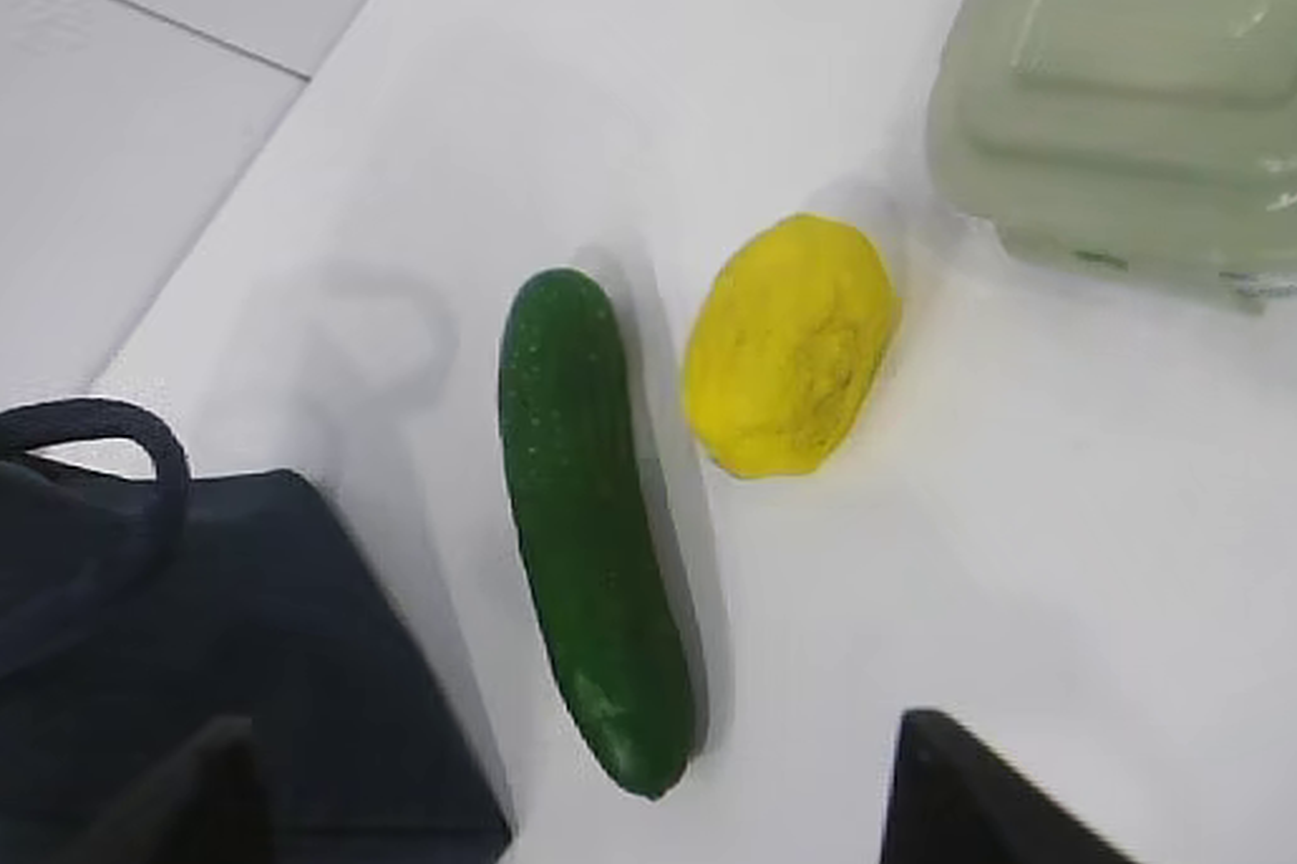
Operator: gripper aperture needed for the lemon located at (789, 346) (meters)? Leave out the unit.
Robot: 0.048
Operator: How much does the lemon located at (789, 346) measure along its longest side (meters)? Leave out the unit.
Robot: 0.067
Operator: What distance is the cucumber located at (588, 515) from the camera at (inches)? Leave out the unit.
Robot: 14.1
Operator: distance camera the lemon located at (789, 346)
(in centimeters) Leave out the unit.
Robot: 30.2
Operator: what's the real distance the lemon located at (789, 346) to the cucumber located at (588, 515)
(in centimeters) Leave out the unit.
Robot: 8.5
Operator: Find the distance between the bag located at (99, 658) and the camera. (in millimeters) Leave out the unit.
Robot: 357
